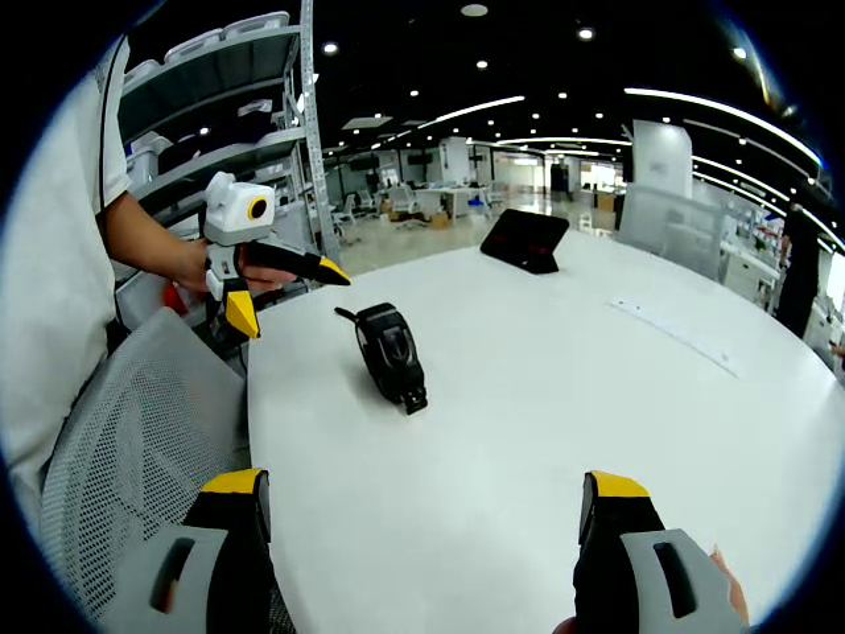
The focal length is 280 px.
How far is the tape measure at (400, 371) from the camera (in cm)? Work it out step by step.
Physical span: about 11.1 cm
Edges: (366, 310), (422, 409)
Span in the image = sqrt((422 - 366)^2 + (409 - 310)^2) = 114 px
Distance from the camera = focal length * physical span / span in the image = 280 * 11.1 / 114 = 27.3 cm
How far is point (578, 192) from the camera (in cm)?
447.6
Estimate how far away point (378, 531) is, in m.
0.16
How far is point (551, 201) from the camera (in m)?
4.57
